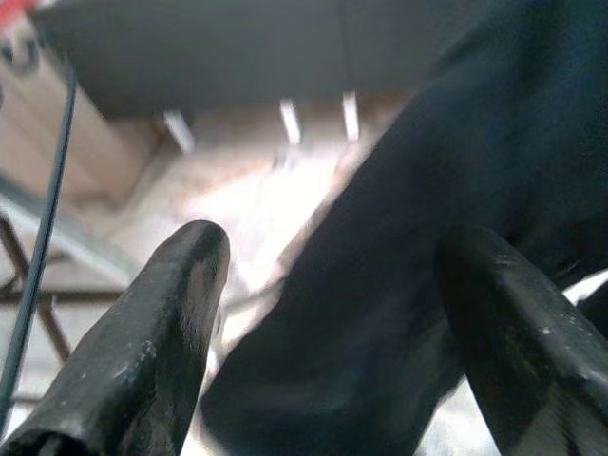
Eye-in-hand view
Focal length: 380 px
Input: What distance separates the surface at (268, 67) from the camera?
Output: 90.0 centimeters
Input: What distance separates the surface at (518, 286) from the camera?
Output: 6.7 centimeters
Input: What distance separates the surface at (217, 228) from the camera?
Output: 9.9 centimeters
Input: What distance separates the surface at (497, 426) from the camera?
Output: 7.0 centimeters
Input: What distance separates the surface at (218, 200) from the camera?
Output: 109.0 centimeters
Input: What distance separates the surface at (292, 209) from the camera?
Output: 102.5 centimeters
